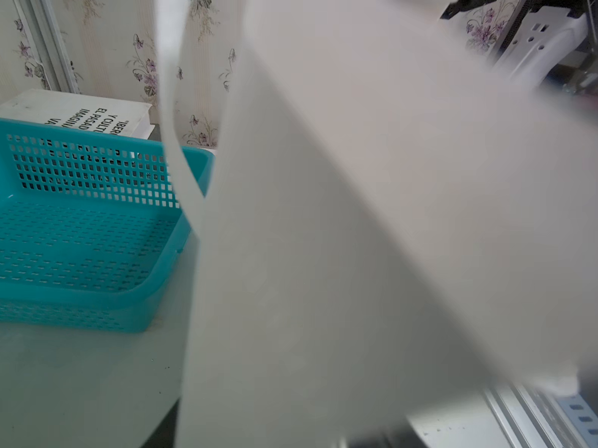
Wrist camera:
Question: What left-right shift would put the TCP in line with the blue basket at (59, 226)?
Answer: 32.9 cm left

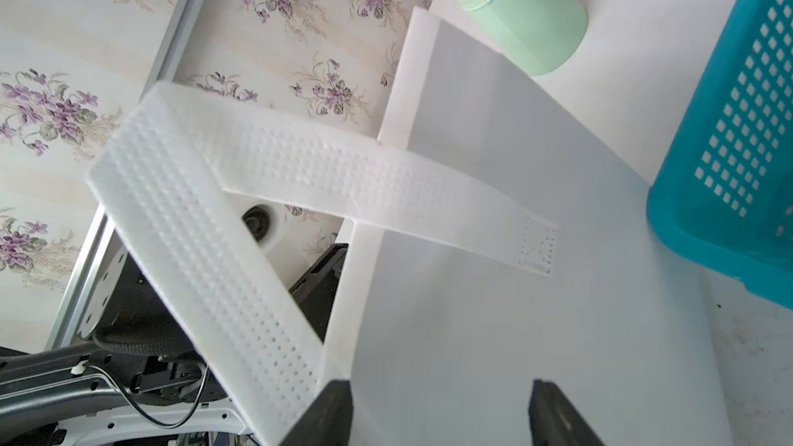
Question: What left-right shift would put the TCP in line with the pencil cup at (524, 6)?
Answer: 9.6 cm right

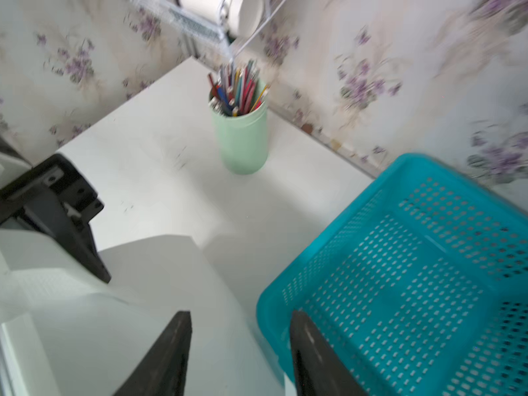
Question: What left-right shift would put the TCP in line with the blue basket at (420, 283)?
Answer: 29.8 cm right

